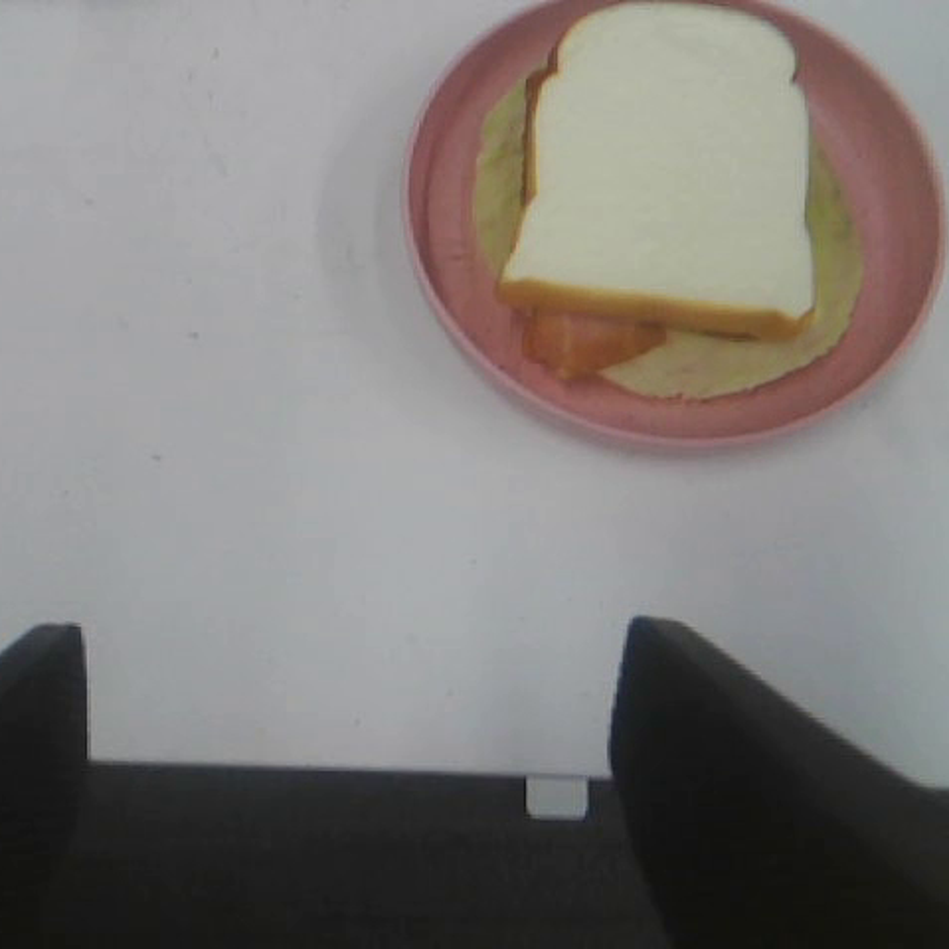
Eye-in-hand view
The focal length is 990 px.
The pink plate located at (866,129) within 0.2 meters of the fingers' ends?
No
